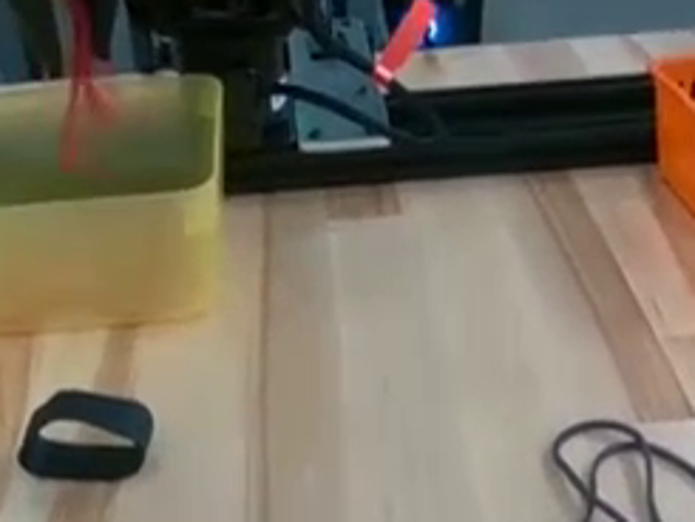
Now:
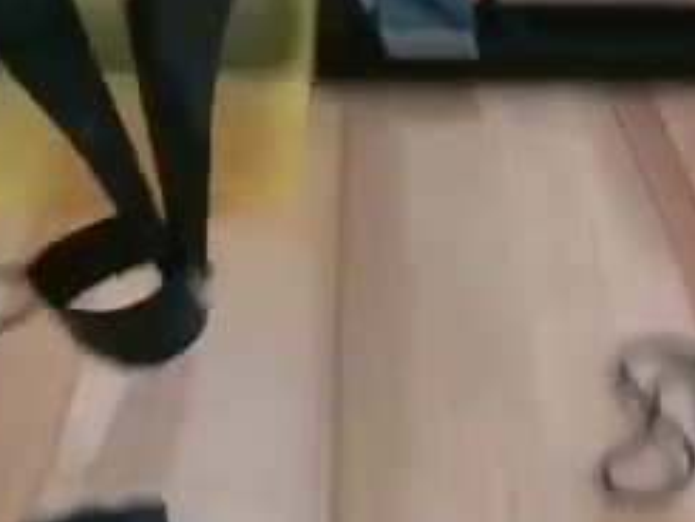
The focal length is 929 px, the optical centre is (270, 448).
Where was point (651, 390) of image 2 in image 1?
[587, 476]
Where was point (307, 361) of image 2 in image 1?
[235, 474]
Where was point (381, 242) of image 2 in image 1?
[308, 345]
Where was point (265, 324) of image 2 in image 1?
[191, 439]
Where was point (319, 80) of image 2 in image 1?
[232, 193]
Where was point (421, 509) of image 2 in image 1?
out of view
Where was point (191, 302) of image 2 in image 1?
moved
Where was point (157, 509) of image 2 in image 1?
out of view
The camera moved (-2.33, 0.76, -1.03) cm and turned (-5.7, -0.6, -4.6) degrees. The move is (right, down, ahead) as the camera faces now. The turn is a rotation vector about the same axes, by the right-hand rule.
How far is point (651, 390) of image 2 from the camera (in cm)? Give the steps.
Match in image 1: (587, 476)
Lens distortion: small
With the camera's turn undone = (587, 476) rotated by (5.7, 0.6, 4.6) degrees = (599, 409)
Parallax in x = 599 - 651 = -52 px
Pixels from centre = 599 - 270 = 329 px
Depth = (focal length * move right - pixels from centre * move ahead) / parallax = (929 * (-2.33) - 329 * (-1.03)) / (-52) = (-2164.57 - (-338.87)) / (-52) = -1825.7 / (-52) = 35.1 cm
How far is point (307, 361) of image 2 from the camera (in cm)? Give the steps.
Match in image 1: (235, 474)
Lens distortion: small
With the camera's turn undone = (235, 474) rotated by (5.7, 0.6, 4.6) degrees = (246, 379)
Parallax in x = 246 - 307 = -61 px
Pixels from centre = 246 - 270 = -24 px
Depth = (focal length * move right - pixels from centre * move ahead) / parallax = (929 * (-2.33) - (-24) * (-1.03)) / (-61) = (-2164.57 - 24.72) / (-61) = -2189.29 / (-61) = 35.9 cm
